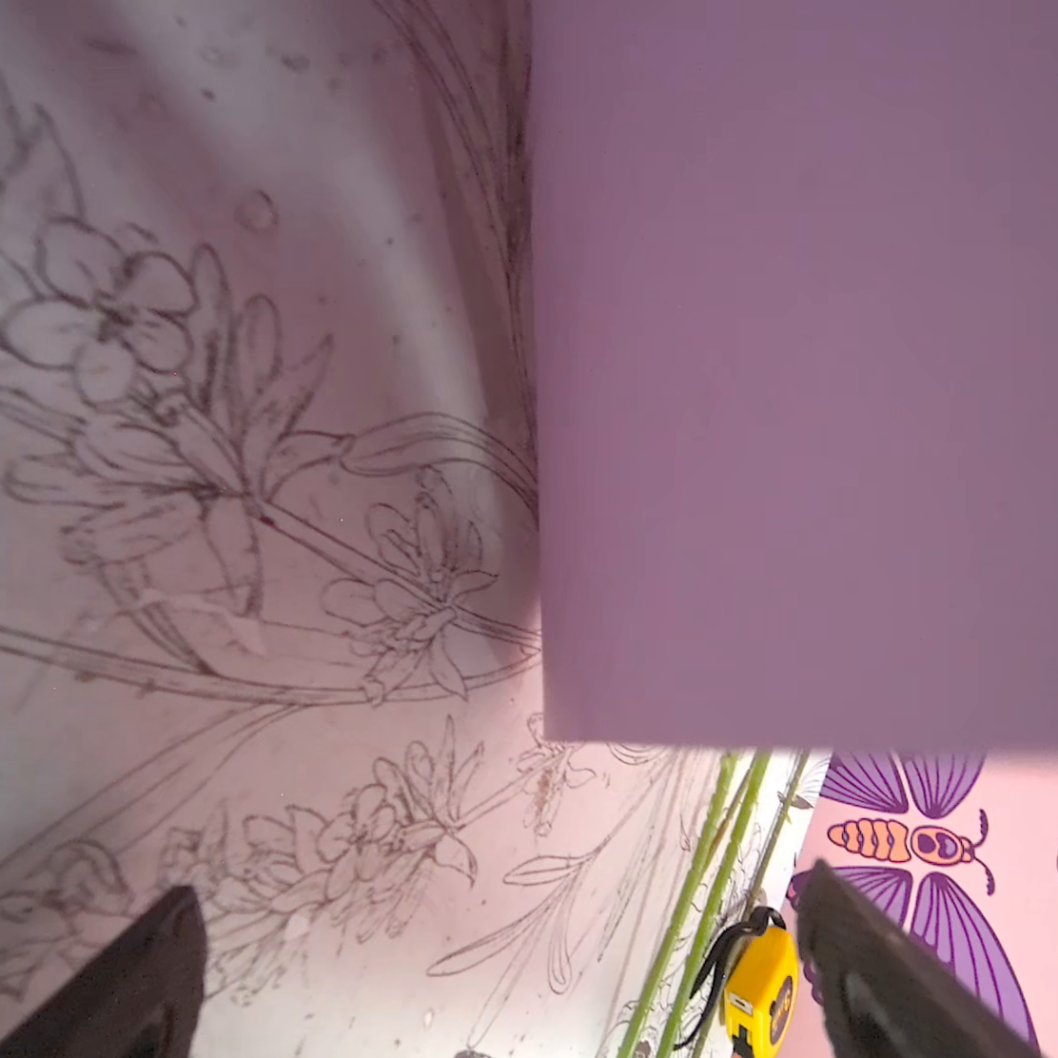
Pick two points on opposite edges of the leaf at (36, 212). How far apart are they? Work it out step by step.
True span ≈ 1.4 cm
Edges: (14, 263), (65, 151)
Span in pixels = √((65 − 14)² + (263 − 151)²) = 123 px
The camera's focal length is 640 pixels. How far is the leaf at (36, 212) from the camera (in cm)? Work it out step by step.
Depth = focal length × true span / span in pixels = 640 × 1.4 / 123 = 7.3 cm
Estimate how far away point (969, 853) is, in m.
0.452
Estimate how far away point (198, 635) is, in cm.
10.2
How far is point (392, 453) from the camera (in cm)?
12.4
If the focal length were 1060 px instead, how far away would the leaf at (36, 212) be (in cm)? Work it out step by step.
Depth = focal length × true span / span in pixels = 1060 × 1.4 / 123 = 12.1 cm
